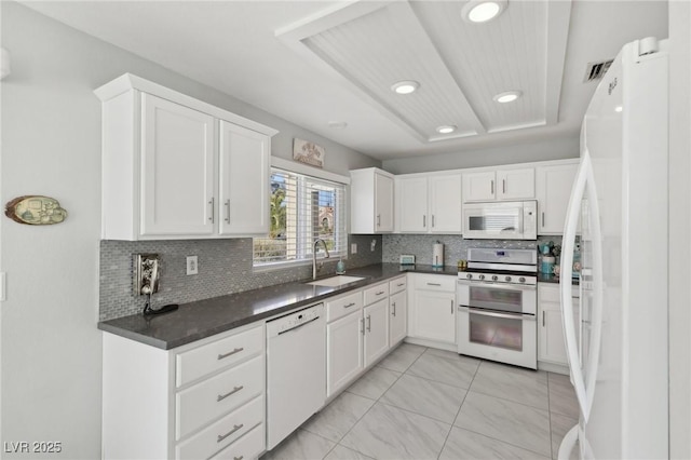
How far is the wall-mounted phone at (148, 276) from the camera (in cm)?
189.1
